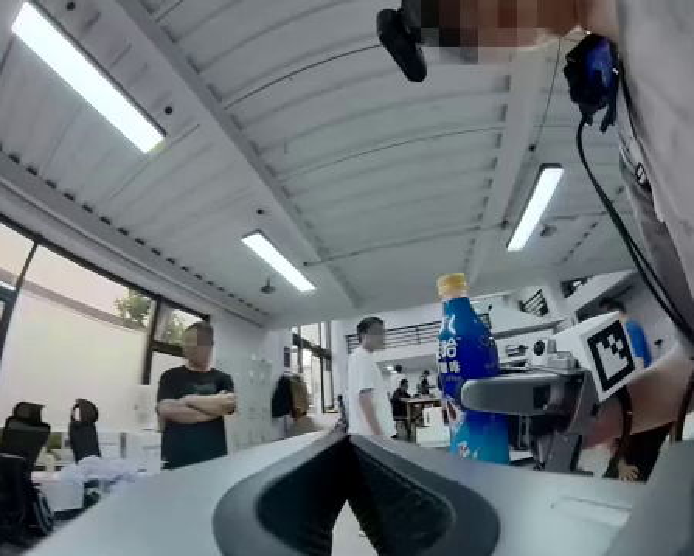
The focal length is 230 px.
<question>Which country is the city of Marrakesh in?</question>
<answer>Marrakesh is in Morocco.</answer>
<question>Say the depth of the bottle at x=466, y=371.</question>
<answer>About 0.6 feet.</answer>
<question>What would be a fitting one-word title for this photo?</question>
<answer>Workspace</answer>
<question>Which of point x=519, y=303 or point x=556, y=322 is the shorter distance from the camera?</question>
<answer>Point x=556, y=322.</answer>
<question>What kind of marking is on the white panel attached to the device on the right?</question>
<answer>It has a blocky black-and-white square pattern, like a tracking marker.</answer>
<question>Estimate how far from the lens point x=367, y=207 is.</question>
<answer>About 7.7 feet.</answer>
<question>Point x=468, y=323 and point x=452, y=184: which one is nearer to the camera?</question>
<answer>Point x=468, y=323.</answer>
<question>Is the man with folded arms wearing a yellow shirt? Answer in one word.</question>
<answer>No</answer>
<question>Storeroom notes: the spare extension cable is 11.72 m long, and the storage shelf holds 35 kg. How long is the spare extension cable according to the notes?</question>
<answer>11.72 m</answer>
